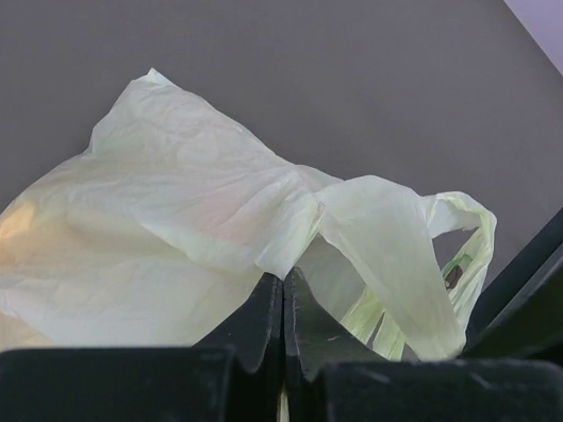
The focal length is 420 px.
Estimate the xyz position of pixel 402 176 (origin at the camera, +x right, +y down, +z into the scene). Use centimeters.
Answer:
(13.3, -3.7, 45.9)

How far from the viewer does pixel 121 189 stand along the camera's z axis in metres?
0.332

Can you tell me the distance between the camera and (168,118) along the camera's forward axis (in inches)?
14.80

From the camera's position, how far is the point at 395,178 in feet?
1.494

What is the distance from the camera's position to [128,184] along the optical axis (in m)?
0.336

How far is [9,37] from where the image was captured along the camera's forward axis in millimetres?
379

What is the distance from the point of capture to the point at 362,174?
1.459ft

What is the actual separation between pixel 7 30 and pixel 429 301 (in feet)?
1.390

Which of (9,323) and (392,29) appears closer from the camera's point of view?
(9,323)

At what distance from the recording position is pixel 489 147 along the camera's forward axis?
50.5 centimetres

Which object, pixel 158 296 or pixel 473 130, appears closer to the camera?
pixel 158 296

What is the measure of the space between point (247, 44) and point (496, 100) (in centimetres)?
32.1

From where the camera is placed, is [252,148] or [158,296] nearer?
[158,296]

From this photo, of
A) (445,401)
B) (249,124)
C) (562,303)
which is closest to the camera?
(445,401)

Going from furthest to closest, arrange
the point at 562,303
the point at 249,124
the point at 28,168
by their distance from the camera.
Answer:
1. the point at 249,124
2. the point at 28,168
3. the point at 562,303

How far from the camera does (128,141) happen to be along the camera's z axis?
0.367 metres

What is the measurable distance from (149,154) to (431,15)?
1.325 feet

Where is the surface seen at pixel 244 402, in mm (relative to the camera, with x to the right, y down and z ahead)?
(-5, 23, 50)

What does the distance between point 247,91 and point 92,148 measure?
161mm

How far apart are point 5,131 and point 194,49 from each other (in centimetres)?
19.0

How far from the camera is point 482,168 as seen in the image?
0.494 meters

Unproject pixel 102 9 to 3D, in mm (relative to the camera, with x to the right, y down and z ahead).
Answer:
(-176, -199, 411)

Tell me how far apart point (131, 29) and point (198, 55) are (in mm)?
69
